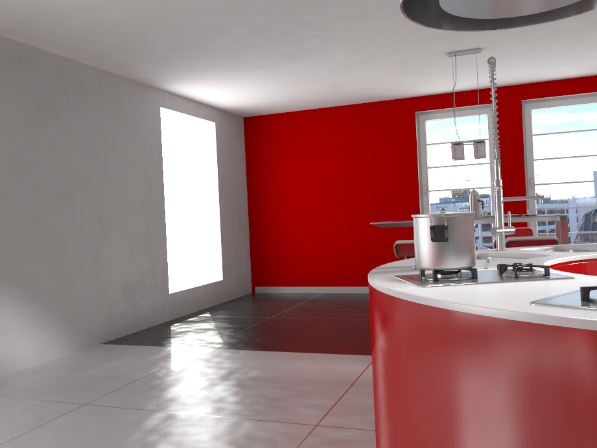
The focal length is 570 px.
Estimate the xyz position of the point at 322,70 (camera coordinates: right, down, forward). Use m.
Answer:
(0.25, -1.60, 5.97)

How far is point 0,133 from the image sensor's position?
4337 millimetres

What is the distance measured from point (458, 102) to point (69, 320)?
17.5 feet

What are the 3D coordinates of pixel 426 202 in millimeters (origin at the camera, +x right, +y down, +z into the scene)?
(1703, -286, 7715)

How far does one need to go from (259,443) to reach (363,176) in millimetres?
5467

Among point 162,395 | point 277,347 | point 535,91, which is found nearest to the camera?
point 162,395

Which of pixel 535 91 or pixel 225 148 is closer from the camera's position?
pixel 535 91

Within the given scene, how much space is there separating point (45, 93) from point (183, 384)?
2.73 metres

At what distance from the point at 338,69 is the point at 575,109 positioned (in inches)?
125

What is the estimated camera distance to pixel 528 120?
7260 mm

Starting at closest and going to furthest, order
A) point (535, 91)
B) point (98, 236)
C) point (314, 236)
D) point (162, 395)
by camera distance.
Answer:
point (162, 395)
point (98, 236)
point (535, 91)
point (314, 236)

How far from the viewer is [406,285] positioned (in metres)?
1.67

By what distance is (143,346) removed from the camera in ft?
16.8

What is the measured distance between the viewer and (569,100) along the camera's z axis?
710 centimetres

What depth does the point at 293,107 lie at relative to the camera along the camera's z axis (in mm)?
7941

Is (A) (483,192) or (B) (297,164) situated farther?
(B) (297,164)

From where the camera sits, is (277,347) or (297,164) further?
(297,164)

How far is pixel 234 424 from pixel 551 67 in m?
5.33

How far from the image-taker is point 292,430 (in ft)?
9.69

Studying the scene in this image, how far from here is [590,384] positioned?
108 centimetres

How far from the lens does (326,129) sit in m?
8.05

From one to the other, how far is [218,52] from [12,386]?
318 centimetres

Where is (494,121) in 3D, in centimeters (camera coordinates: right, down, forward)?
(90, -47, 267)
